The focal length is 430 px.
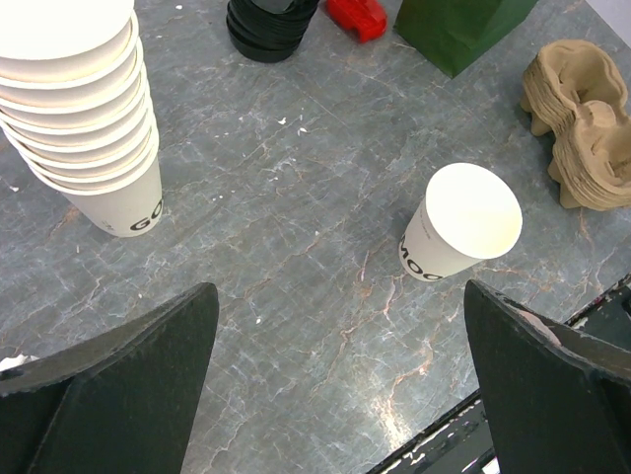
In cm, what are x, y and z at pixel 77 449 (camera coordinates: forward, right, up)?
(7.3, -4.0, -3.6)

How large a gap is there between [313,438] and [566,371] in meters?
0.33

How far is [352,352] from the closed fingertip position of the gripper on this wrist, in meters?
0.27

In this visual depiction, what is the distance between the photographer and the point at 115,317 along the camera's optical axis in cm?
38.0

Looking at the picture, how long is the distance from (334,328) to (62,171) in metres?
0.25

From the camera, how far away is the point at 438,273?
399 millimetres

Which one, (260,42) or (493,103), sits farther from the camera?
(493,103)

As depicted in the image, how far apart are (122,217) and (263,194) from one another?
14.0 centimetres

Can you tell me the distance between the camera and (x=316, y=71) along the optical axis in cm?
52.8

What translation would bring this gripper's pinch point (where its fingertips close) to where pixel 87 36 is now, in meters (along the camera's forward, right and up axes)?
(0.060, -0.117, 0.114)

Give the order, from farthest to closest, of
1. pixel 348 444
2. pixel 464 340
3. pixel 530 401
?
pixel 464 340 → pixel 348 444 → pixel 530 401

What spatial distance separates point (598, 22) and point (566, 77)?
0.25 metres

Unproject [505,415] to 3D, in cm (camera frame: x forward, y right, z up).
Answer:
(10.7, 5.0, -4.7)

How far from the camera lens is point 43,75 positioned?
211 mm

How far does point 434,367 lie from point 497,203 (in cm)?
16.7

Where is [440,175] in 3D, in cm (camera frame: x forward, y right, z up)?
(35.9, 10.7, 5.3)

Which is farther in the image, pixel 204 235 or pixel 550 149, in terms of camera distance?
pixel 550 149

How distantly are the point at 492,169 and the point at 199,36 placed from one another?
1.280 ft

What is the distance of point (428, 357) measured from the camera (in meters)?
0.41

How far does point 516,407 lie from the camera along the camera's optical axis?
10.1 cm

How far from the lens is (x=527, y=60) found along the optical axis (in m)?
0.60

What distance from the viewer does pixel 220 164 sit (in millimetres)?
455

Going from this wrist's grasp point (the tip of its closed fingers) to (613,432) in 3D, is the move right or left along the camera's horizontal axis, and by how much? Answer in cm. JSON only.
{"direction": "right", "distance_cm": 3.8}

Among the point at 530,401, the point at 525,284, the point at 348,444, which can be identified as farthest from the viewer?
the point at 525,284

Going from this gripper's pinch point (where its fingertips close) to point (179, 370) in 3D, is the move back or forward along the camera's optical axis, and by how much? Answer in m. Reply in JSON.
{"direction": "back", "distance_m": 0.033}

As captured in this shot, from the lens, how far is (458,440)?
379 millimetres

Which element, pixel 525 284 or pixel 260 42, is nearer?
pixel 525 284
